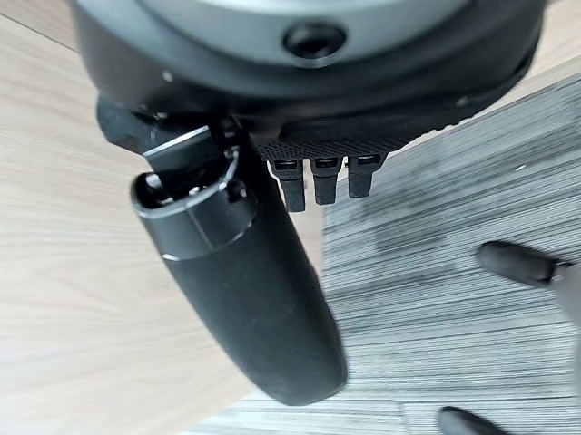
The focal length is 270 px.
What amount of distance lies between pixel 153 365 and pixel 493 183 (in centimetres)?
64.3

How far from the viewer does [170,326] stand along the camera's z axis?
13.61 inches

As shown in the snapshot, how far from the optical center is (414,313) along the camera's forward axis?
0.574 m

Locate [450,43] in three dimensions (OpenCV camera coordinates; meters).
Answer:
(0.025, -0.028, 0.042)

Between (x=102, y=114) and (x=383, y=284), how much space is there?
0.630 metres

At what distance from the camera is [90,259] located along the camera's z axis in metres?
0.279

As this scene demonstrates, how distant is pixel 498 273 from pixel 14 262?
0.680 meters

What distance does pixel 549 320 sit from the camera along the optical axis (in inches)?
18.06

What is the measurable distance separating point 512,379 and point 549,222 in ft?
0.924

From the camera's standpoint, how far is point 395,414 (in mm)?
566

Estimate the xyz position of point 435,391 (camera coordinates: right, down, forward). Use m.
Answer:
(0.287, 0.321, 0.534)

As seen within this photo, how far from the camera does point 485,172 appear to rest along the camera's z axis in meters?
0.542

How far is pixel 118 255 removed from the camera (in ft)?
0.990

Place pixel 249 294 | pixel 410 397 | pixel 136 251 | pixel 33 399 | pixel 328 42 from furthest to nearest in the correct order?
pixel 410 397 > pixel 136 251 > pixel 33 399 > pixel 249 294 > pixel 328 42

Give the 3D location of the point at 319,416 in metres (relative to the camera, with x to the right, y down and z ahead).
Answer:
(0.074, 0.449, 0.652)

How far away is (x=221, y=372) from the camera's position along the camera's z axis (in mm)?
410

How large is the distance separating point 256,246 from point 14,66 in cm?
32.9

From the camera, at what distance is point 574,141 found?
0.474 meters

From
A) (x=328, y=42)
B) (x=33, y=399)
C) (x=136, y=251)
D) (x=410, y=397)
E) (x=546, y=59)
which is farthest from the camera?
(x=410, y=397)

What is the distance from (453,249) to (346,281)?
23.8cm

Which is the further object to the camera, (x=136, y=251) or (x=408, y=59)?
(x=136, y=251)

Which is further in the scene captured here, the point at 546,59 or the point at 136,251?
the point at 546,59
